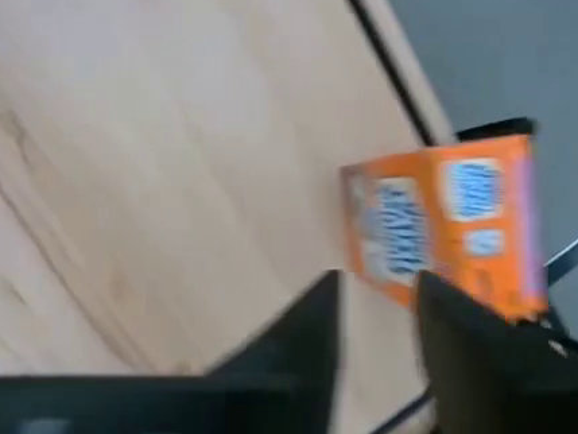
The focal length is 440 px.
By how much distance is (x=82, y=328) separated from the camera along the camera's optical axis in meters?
0.297

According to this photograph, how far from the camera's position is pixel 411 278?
0.655 ft

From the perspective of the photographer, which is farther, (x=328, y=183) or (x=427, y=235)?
(x=328, y=183)

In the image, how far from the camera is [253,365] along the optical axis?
0.062 m

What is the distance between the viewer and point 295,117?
266 millimetres

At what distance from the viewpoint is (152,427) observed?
0.116 ft

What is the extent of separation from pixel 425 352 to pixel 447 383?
0.014m

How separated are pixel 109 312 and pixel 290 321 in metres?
0.254

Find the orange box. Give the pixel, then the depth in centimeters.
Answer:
[454,227], 15.4 centimeters

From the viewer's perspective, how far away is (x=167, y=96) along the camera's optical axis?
0.255 meters

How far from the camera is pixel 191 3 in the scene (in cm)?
25.3

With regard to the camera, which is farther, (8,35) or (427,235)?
(8,35)

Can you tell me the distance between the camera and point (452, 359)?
7.6 centimetres

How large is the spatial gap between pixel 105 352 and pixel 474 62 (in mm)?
926

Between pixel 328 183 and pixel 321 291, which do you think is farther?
pixel 328 183

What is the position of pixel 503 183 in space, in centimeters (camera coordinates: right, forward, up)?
(8.0, 15.4, 1.2)

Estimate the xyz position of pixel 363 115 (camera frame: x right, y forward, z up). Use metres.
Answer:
(0.047, 0.272, 0.064)

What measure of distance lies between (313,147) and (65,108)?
0.452 ft
